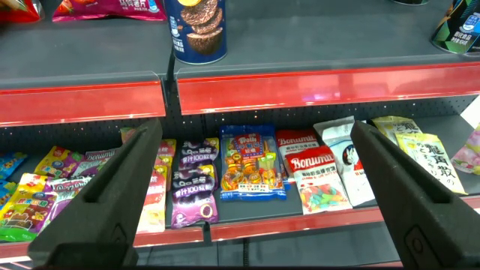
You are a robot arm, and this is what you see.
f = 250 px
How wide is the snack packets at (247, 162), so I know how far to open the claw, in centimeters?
15.2

